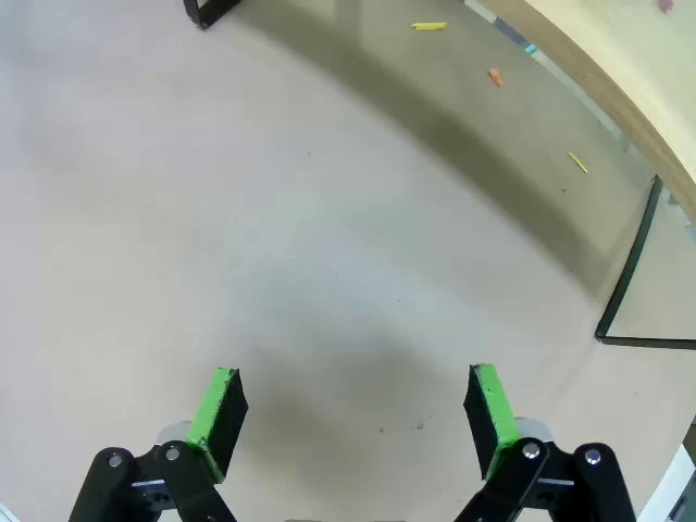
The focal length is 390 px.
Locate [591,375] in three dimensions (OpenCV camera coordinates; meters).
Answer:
(0.196, 0.086, 0.267)

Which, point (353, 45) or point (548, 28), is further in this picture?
point (353, 45)

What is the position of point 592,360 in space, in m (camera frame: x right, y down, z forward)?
(0.196, 0.074, 0.268)

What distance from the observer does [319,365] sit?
243mm

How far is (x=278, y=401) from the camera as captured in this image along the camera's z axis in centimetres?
23.8

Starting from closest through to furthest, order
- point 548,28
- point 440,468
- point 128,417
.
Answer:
1. point 548,28
2. point 128,417
3. point 440,468

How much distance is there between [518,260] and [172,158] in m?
0.252

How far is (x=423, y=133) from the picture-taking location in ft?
0.869

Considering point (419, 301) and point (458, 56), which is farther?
point (458, 56)

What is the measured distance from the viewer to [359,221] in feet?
0.833

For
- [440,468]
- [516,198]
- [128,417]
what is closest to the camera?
[128,417]

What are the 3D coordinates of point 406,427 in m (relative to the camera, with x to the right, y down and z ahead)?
(0.039, 0.106, 0.246)

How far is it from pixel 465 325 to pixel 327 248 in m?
0.106

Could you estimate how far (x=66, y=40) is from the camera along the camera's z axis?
0.237 meters

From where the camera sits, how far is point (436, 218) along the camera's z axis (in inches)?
10.26

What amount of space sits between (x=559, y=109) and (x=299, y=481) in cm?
35.4

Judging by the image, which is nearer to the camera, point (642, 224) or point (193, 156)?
point (193, 156)

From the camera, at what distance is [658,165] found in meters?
0.116

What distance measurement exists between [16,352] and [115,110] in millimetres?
197

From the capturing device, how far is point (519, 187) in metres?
0.271

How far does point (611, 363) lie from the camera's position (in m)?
0.271

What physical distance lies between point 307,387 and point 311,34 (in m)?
0.254

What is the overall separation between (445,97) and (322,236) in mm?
141
